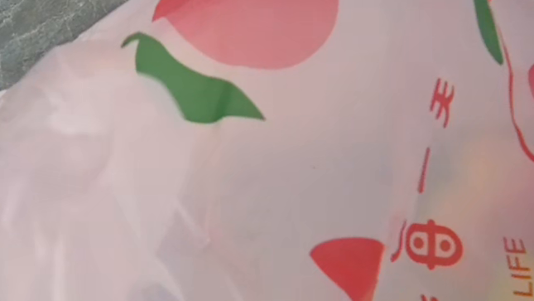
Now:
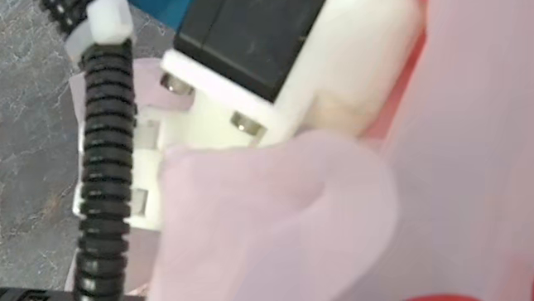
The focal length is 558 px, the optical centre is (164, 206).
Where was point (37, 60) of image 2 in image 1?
out of view
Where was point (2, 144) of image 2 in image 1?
out of view
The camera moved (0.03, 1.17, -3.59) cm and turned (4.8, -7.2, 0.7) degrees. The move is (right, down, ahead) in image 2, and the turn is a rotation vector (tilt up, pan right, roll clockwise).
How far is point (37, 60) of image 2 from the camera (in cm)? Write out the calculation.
In image 1: out of view, so can't triangulate
Depth ≈ 43.3 cm
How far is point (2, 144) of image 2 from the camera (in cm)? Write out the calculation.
In image 1: out of view, so can't triangulate
Depth ≈ 44.6 cm
